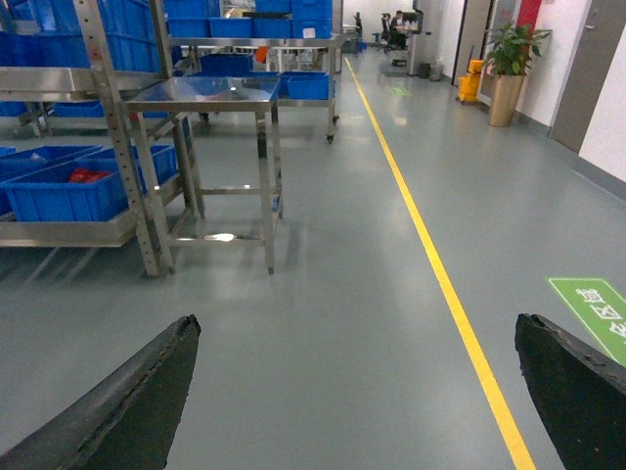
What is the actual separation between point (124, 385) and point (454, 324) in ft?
5.231

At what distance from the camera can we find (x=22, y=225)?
1.485m

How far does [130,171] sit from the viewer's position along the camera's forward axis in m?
1.517

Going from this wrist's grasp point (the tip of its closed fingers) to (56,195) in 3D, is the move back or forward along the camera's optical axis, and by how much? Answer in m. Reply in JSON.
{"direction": "forward", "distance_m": 1.347}

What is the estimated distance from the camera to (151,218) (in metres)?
1.689

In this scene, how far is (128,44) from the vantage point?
1.684m

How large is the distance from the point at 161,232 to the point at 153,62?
2.866 feet

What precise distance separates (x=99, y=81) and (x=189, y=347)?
154.0cm

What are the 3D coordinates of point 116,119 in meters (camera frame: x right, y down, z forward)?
(-0.724, -0.449, 1.406)

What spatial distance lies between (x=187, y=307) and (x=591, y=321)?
5.360 feet

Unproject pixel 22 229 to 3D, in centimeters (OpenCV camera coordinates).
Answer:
(-112.3, -5.9, 149.2)

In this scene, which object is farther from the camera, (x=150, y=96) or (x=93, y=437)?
(x=150, y=96)

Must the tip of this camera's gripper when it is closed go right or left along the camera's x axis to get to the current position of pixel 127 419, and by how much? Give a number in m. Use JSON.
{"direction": "left", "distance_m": 0.043}

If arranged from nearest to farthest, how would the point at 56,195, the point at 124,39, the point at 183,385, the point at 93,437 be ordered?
the point at 93,437, the point at 183,385, the point at 56,195, the point at 124,39

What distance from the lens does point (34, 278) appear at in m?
1.790

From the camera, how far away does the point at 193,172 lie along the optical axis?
2.161 meters

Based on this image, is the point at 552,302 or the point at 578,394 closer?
the point at 578,394

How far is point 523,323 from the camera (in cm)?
9.9

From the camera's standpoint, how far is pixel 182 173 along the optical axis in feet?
7.127

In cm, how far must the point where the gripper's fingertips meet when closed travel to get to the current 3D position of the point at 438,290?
171.7

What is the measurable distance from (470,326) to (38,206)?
5.597ft

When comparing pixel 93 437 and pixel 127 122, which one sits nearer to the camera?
pixel 93 437

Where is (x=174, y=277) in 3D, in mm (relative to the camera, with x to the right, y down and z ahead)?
(-660, 149, 1800)

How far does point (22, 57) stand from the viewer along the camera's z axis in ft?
5.538

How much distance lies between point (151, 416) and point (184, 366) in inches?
0.58

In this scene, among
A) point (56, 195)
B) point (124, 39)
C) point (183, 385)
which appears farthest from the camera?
point (124, 39)

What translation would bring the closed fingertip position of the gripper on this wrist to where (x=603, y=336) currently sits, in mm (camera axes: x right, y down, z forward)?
(1082, 327, 1402)
